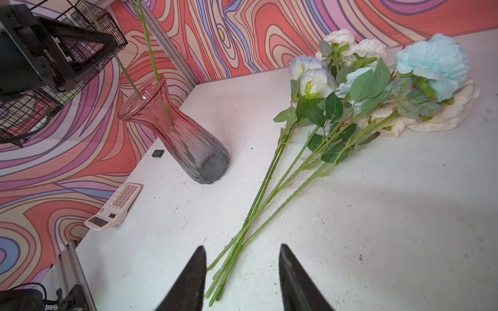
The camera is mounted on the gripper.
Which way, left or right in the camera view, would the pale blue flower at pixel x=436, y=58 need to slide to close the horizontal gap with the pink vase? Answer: left
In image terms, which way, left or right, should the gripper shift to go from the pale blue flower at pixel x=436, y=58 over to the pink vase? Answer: left
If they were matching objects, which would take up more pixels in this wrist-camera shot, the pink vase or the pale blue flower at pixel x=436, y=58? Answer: the pale blue flower
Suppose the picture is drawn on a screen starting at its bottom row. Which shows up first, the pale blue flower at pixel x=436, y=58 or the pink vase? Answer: the pink vase
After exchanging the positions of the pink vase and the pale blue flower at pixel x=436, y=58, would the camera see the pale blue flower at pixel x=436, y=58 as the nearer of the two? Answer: no
